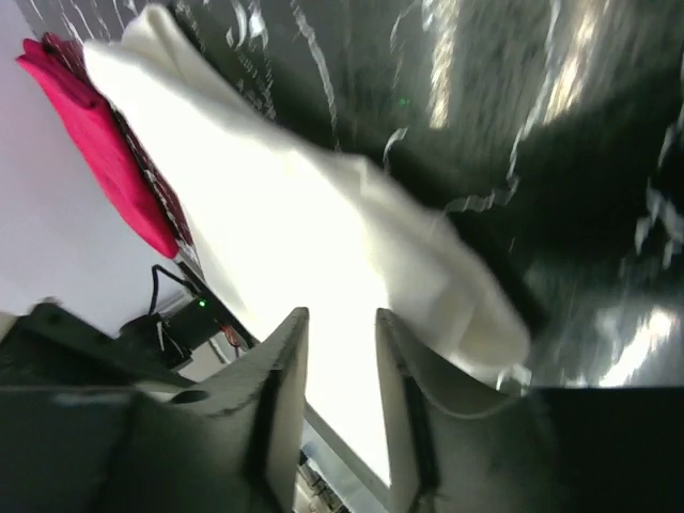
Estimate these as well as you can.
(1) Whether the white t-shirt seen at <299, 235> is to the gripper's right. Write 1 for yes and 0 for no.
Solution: 0
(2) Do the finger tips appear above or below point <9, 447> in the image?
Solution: Above.
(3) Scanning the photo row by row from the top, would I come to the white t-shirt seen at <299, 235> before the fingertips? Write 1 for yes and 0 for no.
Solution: 1.
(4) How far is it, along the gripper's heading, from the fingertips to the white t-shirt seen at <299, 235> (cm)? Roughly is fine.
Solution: 4 cm forward.
